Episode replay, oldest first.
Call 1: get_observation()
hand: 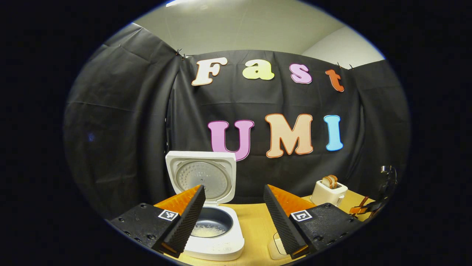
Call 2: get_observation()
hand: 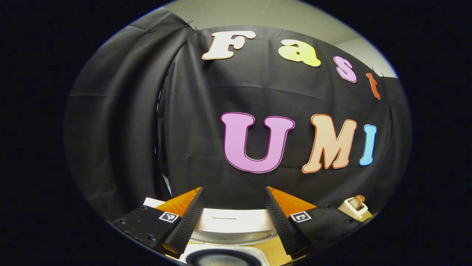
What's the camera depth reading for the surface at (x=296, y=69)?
40.1cm
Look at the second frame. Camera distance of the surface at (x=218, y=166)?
49.7cm
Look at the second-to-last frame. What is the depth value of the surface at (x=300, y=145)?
66.3cm
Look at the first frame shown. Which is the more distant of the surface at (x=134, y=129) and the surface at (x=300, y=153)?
The surface at (x=300, y=153)
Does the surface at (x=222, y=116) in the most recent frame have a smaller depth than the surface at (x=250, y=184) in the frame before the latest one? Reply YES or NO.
YES
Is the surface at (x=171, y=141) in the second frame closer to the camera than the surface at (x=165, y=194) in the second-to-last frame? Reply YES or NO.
YES
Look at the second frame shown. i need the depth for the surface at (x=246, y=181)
48.7cm
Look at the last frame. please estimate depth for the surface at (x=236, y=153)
48.9cm
